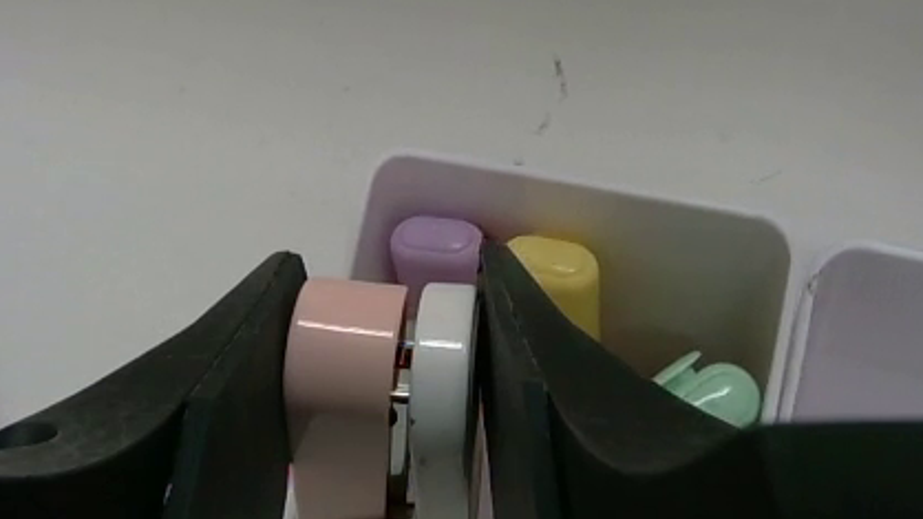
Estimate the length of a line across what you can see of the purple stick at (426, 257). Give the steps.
Actual span ≈ 2.3 cm
Edges: (394, 272), (480, 232)
Span in the image = √((480 − 394)² + (272 − 232)²) = 95 px
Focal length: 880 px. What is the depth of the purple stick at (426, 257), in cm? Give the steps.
Depth = focal length × actual span ÷ span in the image = 880 × 2.3 ÷ 95 = 21.3 cm
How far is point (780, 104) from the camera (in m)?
0.352
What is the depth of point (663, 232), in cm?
18.8
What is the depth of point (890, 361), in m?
0.183
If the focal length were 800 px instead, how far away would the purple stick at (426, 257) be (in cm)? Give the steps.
Depth = focal length × actual span ÷ span in the image = 800 × 2.3 ÷ 95 = 19.4 cm
